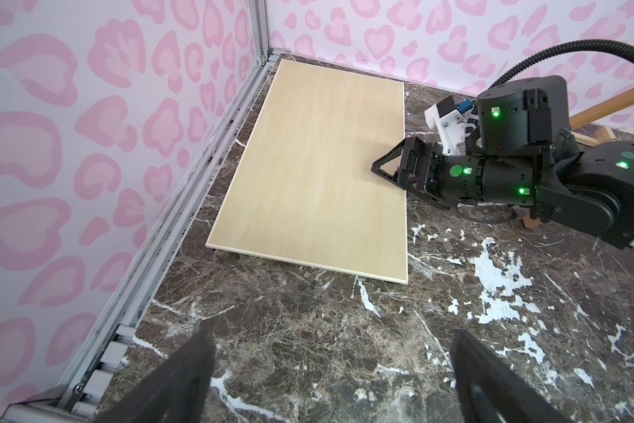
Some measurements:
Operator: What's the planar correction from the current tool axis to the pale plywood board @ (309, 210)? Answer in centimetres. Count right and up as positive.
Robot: -3.8, -11.0
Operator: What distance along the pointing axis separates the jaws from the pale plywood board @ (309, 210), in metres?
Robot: 0.299
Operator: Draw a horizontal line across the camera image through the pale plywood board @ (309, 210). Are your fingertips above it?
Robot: no
